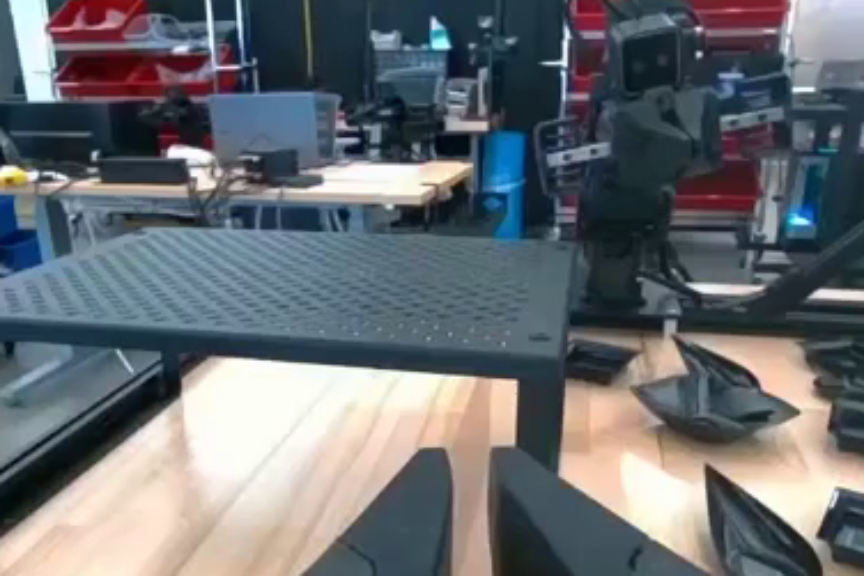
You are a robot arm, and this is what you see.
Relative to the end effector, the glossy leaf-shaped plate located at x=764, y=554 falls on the right.
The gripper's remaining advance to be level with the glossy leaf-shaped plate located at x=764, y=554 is 22.9 cm.
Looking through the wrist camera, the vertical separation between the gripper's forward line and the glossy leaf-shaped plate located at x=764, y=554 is 17.0 cm down.
